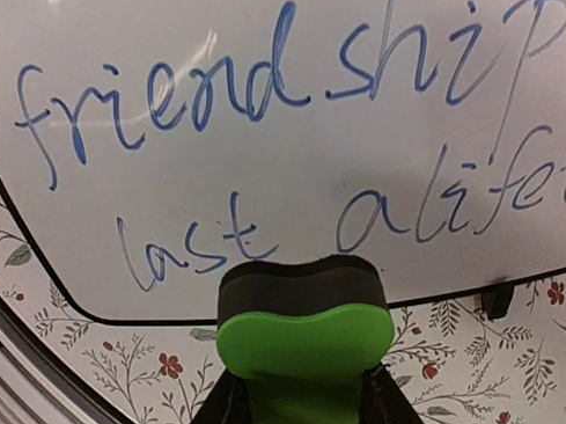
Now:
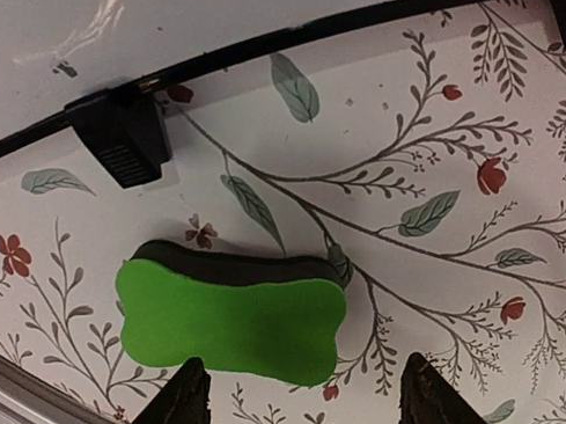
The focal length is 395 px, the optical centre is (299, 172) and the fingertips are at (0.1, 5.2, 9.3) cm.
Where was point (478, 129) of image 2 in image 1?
[426, 348]
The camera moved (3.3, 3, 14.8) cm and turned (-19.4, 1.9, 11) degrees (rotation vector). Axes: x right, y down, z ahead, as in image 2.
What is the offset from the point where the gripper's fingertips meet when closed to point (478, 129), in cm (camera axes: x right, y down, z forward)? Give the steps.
Same point in image 1: (426, 348)
Lens distortion: too large to triangulate
Depth by eye ≈ 12.2 cm
Right of the camera ≈ 6.0 cm
Down from the camera ≈ -1.5 cm
Offset = (right, down, depth) − fingertips = (6.0, -1.5, 12.2) − (0.1, 5.2, 9.3) = (5.9, -6.7, 2.9) cm
Between the fingers? no
